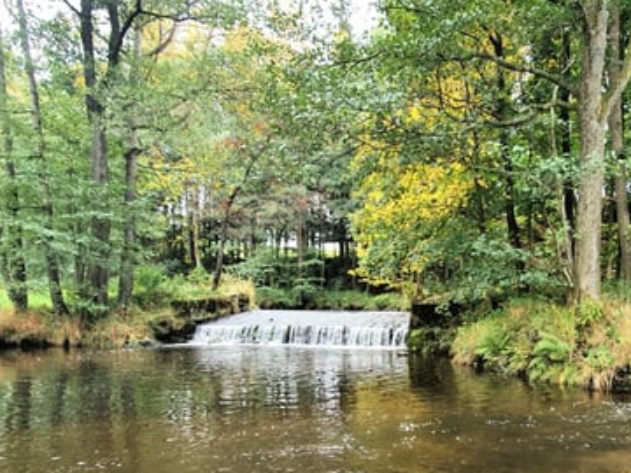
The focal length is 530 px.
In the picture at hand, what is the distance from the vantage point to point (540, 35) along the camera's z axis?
1068 centimetres

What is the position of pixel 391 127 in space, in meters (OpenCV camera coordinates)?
(1.44, -1.89, 9.58)

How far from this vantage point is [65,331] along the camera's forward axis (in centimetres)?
1665

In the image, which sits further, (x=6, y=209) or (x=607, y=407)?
(x=6, y=209)

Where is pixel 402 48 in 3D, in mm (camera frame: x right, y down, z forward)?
(1615, -3225, 9591)

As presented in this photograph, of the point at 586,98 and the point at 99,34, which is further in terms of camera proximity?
the point at 99,34

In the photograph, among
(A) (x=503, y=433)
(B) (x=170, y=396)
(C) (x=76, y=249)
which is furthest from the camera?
(C) (x=76, y=249)

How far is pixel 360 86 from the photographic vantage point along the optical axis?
898 cm

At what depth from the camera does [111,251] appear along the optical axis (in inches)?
685

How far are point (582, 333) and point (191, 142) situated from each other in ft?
45.3

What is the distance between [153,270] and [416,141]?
1266 cm

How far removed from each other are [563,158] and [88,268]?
48.8 feet

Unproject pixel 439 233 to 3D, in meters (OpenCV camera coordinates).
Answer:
(3.03, -0.05, 12.46)

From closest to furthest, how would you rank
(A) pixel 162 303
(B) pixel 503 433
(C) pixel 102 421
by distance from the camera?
(B) pixel 503 433 < (C) pixel 102 421 < (A) pixel 162 303

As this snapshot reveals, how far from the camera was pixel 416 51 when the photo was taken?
31.2 feet

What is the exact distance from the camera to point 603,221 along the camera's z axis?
12759 millimetres

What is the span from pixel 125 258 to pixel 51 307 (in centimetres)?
240

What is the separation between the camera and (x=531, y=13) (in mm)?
9953

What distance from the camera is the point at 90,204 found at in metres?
16.8

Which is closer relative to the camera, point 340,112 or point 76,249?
point 340,112

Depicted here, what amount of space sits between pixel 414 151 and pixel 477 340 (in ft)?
14.0

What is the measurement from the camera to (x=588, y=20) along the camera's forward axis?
8.64 metres

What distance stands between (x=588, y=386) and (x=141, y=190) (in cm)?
1913
